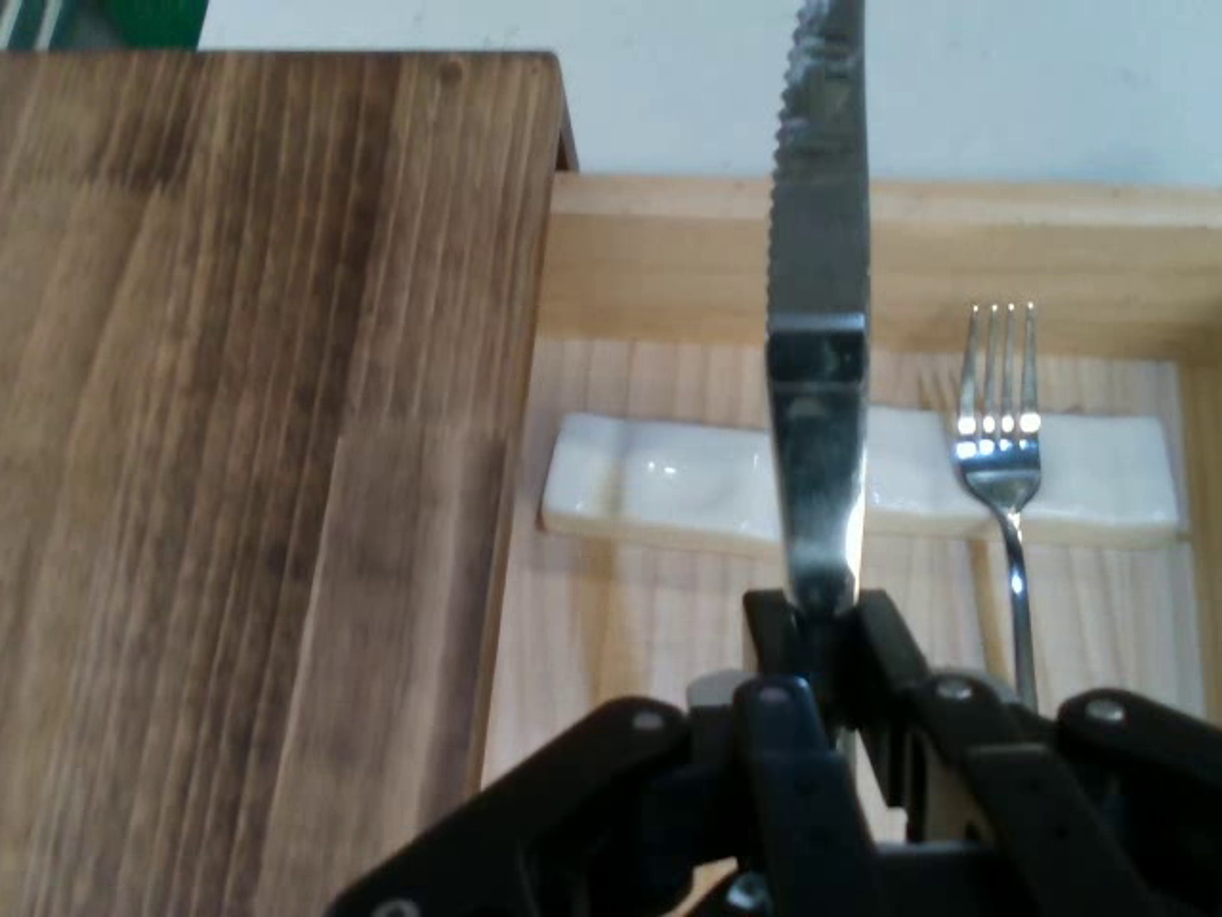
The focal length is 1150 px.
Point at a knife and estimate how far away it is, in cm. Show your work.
Position in the image: (816, 358)
Opposite edges: (769, 306), (868, 308)
Size in the image = √((868 − 769)² + (308 − 306)²) = 99 px
Real size ≈ 1.2 cm
Distance from the camera = focal length × real size ÷ size in the image = 1150 × 1.2 ÷ 99 = 13.9 cm
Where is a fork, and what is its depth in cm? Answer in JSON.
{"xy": [995, 438], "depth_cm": 39.6}
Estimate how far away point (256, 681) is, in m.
0.304
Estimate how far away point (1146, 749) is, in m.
0.128
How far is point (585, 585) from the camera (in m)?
0.421
